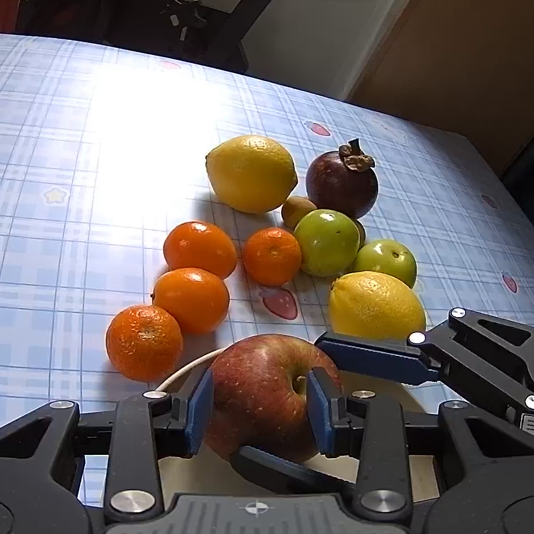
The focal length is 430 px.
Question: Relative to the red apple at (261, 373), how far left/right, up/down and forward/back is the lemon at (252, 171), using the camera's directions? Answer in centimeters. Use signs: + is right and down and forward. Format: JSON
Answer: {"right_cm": -0.5, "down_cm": -10.2, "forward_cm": 13.7}

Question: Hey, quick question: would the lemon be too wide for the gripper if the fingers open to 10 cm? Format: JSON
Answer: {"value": false}

